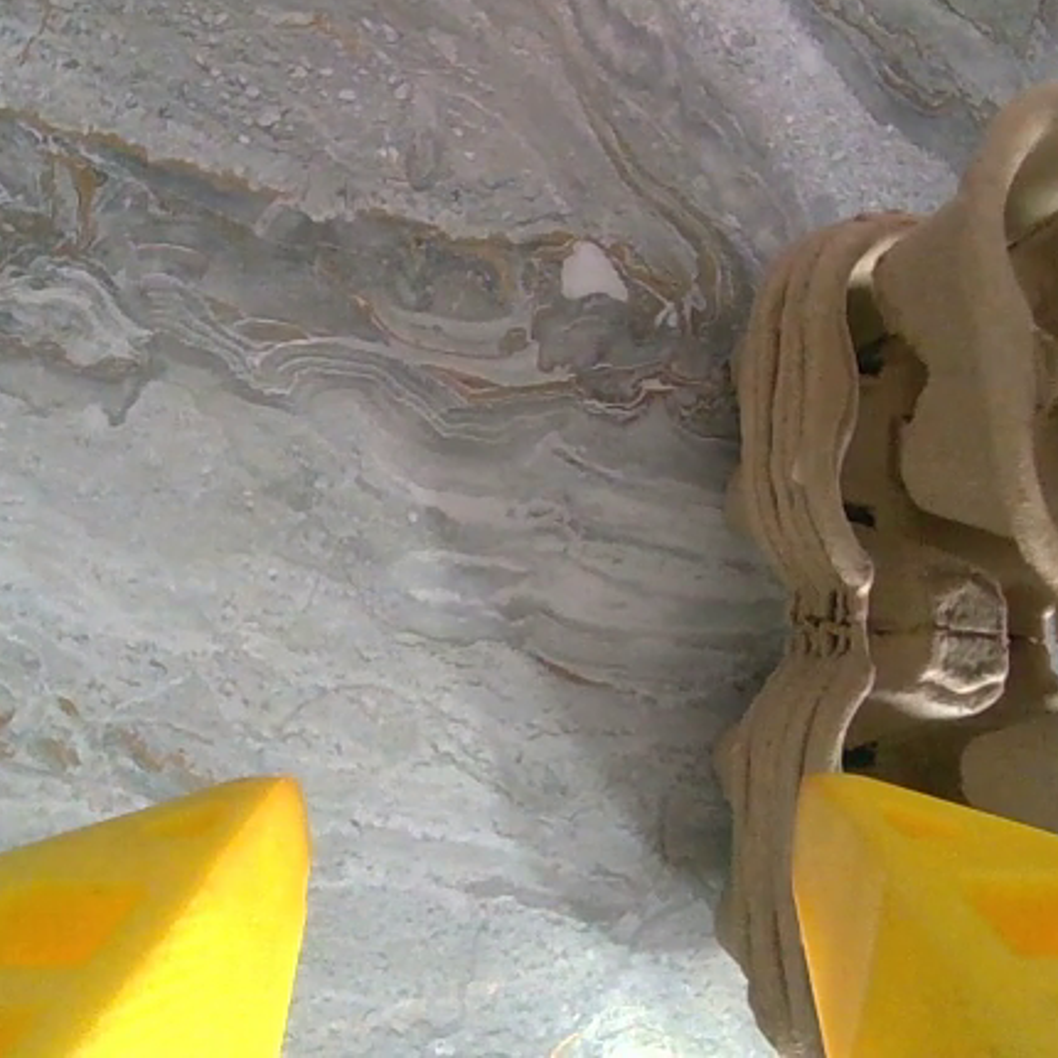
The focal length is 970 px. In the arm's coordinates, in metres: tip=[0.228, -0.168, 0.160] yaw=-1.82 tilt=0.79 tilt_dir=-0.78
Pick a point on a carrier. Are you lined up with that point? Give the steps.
Carrier: pixel (1017, 444)
Where the gripper would land, going straight down: (260, 741)
Gap right in the image: about 0.111 m
Gap up in the image: about 0.057 m
Image right, in the arm's axes = (cos(yaw), sin(yaw)) = (cos(-1.82), sin(-1.82)) = (-0.247, -0.969)
Image up, in the arm's axes = (-sin(yaw), cos(yaw)) = (0.969, -0.247)
Move = gap right * image right + gap up * image up = 0.111 * (-0.247, -0.969) + 0.057 * (0.969, -0.247) = (0.028, -0.122) m
Goal = tip + move = (0.228, -0.168) + (0.028, -0.122) = (0.256, -0.290) m
Length of the move = sqrt(0.028^2 + (-0.122)^2) = 0.125 m
Lined up (within 0.02 m)? 0.125 >= 0.02, so no
